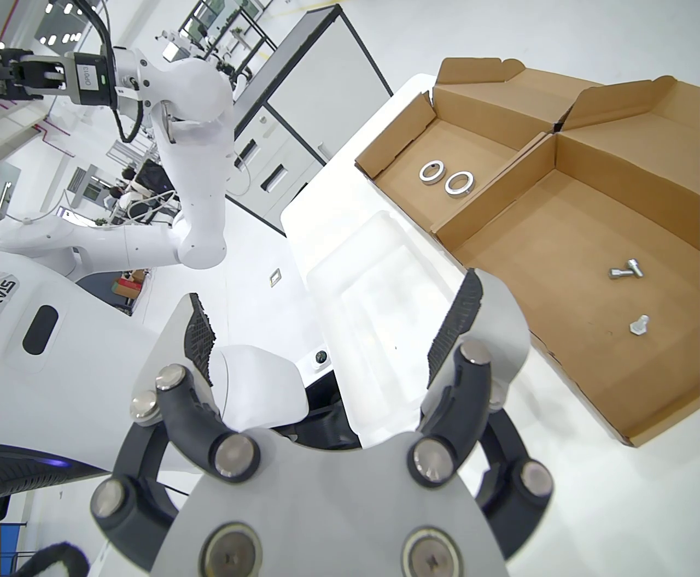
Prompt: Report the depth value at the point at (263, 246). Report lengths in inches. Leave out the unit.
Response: 109.5

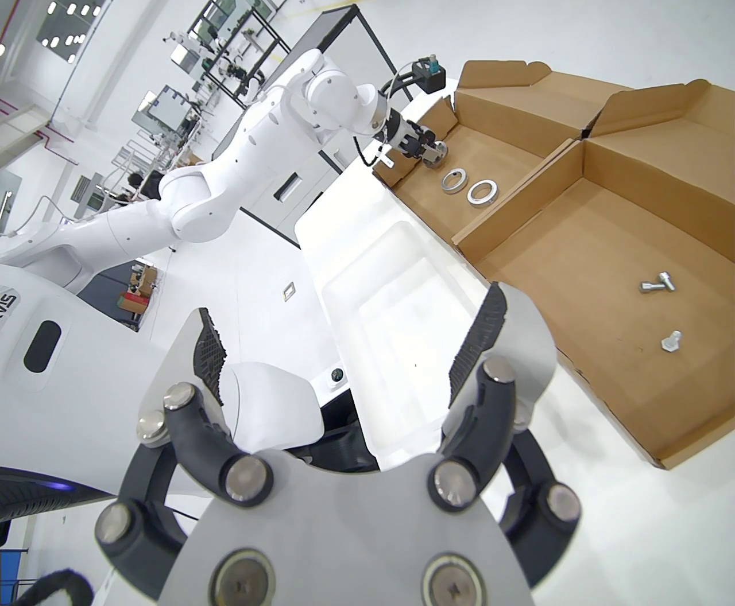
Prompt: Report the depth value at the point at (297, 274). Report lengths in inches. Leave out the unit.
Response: 93.8

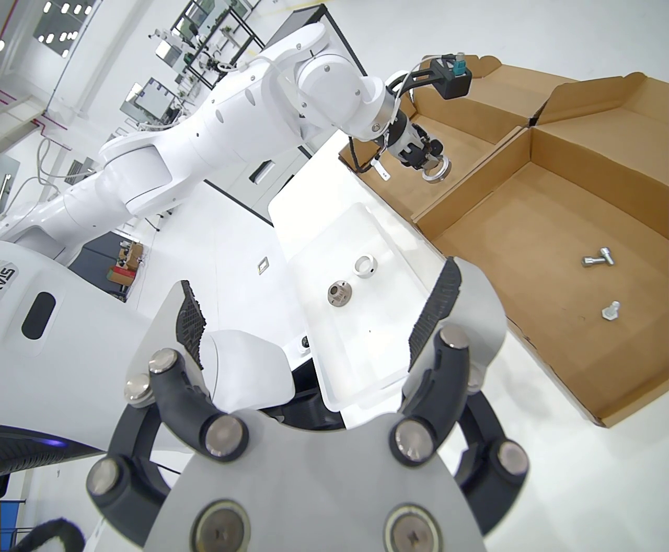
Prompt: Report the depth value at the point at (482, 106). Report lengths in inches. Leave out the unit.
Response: 16.0

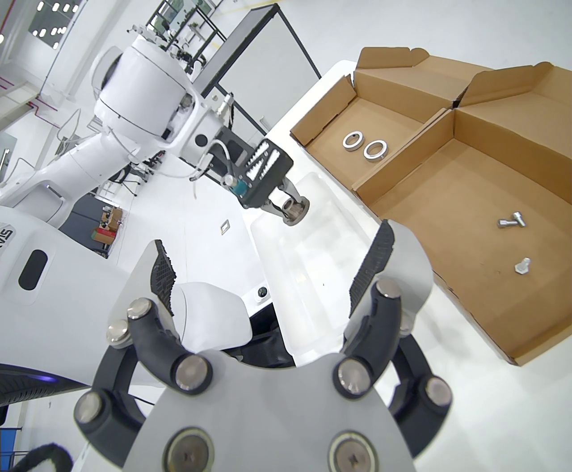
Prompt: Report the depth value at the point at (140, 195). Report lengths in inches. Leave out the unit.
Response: 215.8

